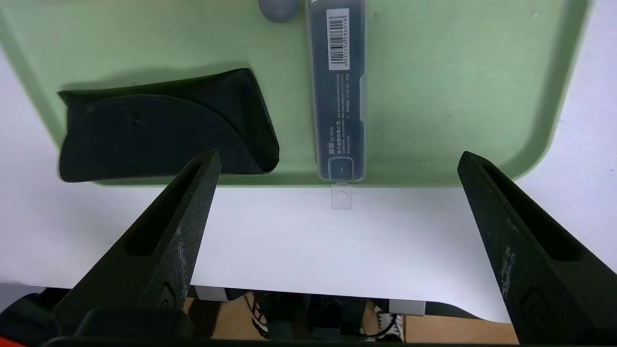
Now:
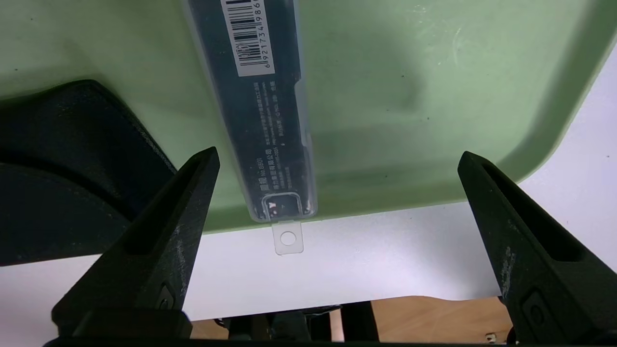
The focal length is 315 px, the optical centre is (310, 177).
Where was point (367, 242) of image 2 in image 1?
[401, 226]
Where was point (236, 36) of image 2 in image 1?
[331, 47]
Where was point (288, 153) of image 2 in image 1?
[350, 125]
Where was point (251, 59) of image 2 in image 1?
[338, 60]
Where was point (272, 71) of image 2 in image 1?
[348, 68]
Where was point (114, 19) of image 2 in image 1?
[267, 38]
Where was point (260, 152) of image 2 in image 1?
[332, 122]
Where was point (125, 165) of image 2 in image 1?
[251, 120]
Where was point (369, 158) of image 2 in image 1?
[406, 145]
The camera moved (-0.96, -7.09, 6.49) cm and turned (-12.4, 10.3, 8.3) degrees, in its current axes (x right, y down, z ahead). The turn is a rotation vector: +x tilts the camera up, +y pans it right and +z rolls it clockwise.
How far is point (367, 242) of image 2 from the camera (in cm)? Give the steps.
Same point in image 1: (401, 226)
Lens distortion: small
Without the rotation = (401, 226) rotated by (12.4, -10.3, -8.3) degrees = (343, 148)
Disparity in y = 148 - 242 = -94 px
Pixels from centre = 148 - 177 = -29 px
Depth = (focal length × move down - pixels from centre × move ahead) / disparity = (315 × (-7.09) - (-29) × 6.49) / (-94) = (-2233.35 - (-188.21)) / (-94) = -2045.14 / (-94) = 21.8 cm
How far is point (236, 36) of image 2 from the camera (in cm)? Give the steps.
Same point in image 1: (331, 47)
Lens distortion: small
Without the rotation = (331, 47) rotated by (12.4, -10.3, -8.3) degrees = (246, -42)
Disparity in y = -42 - 36 = -78 px
Pixels from centre = -42 - 177 = -219 px
Depth = (focal length × move down - pixels from centre × move ahead) / disparity = (315 × (-7.09) - (-219) × 6.49) / (-78) = (-2233.35 - (-1421.31)) / (-78) = -812.04 / (-78) = 10.4 cm
